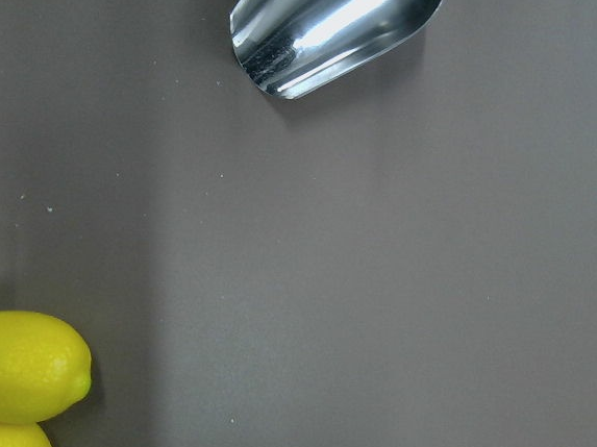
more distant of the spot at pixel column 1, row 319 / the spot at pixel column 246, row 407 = spot at pixel column 246, row 407
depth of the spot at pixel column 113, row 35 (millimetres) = 321
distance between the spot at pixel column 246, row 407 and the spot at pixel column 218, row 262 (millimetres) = 111
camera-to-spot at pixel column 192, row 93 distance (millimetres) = 329
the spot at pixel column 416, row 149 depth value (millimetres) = 345
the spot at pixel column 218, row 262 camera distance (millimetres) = 343
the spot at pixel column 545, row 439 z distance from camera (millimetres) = 379
